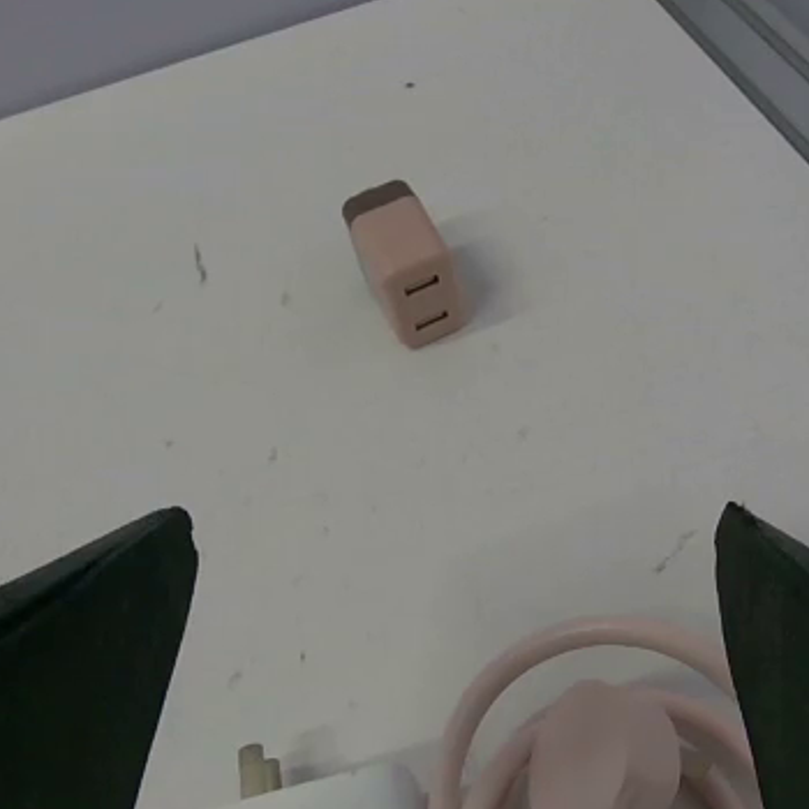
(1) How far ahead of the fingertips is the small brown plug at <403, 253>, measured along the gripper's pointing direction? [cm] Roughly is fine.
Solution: 16cm
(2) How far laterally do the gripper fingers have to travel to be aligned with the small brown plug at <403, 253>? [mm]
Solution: left 22mm
